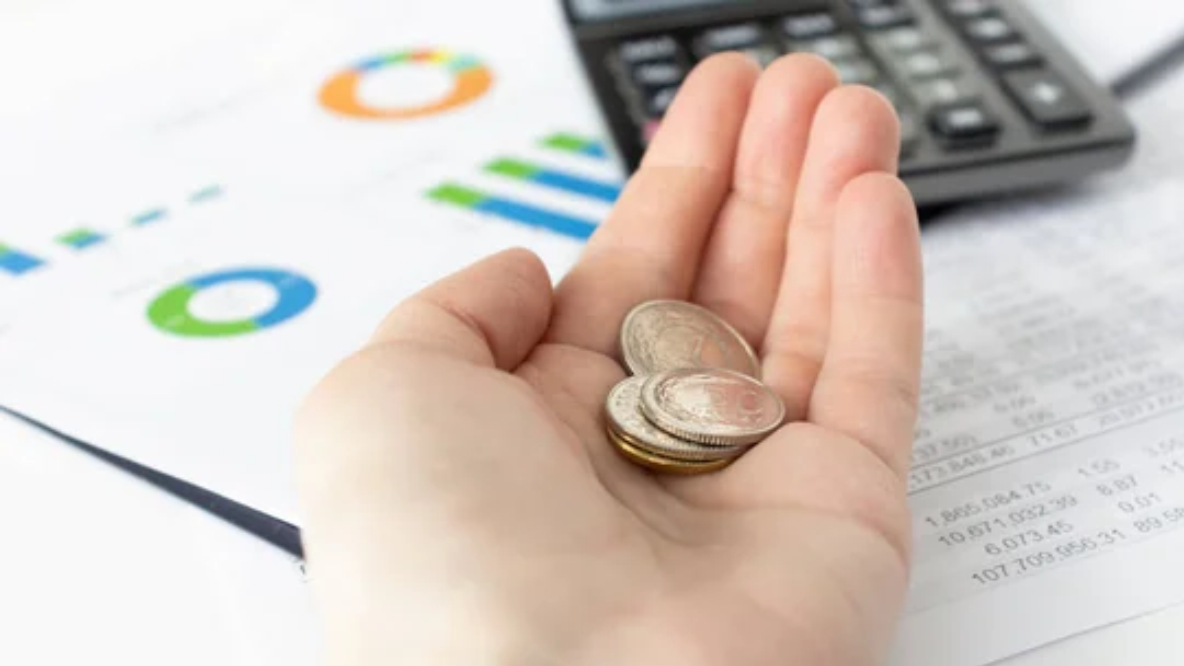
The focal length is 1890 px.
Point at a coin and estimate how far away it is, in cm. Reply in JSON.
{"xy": [711, 406], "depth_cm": 30.0}
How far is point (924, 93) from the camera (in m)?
0.413
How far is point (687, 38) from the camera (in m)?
0.436
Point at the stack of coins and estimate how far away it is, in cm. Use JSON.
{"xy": [687, 391], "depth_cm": 30.3}
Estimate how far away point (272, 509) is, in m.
0.309
